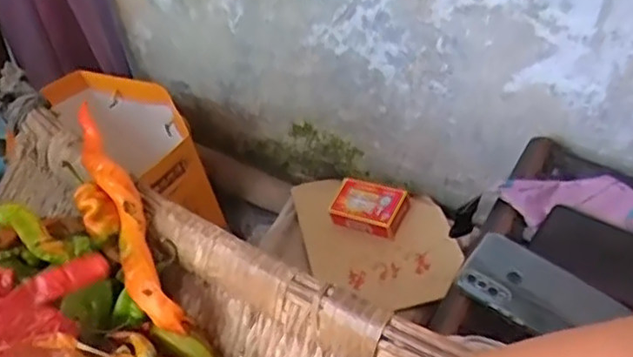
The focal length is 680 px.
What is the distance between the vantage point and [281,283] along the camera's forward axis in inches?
19.20

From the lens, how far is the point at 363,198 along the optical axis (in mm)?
935

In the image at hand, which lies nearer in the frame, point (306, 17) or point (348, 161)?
point (306, 17)

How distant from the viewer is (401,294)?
86.4 centimetres

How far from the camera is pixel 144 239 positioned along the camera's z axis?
1.750 feet

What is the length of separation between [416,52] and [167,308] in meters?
0.483

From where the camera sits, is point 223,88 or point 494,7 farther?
point 223,88

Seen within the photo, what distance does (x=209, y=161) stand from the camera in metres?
1.070

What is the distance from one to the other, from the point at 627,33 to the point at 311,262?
0.476m

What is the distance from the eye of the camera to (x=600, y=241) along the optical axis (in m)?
0.688

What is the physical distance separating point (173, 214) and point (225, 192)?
21.41 inches

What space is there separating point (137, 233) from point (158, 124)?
0.490 metres

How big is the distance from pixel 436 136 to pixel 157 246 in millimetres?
471

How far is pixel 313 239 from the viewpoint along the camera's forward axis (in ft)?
3.100

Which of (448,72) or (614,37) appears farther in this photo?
(448,72)

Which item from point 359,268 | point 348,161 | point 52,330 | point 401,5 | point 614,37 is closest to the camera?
point 52,330

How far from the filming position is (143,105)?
99.7 cm

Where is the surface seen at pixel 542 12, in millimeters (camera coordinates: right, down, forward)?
(242, -178, 729)

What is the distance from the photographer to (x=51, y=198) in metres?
0.637

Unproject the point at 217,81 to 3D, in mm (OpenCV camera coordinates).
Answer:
(-147, -145, 1014)

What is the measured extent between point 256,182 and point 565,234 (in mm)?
503

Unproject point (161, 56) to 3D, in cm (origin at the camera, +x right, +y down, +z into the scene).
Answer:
(-23.5, -18.5, 102.9)

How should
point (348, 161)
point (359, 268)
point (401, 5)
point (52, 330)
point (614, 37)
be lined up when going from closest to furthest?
point (52, 330) → point (614, 37) → point (401, 5) → point (359, 268) → point (348, 161)
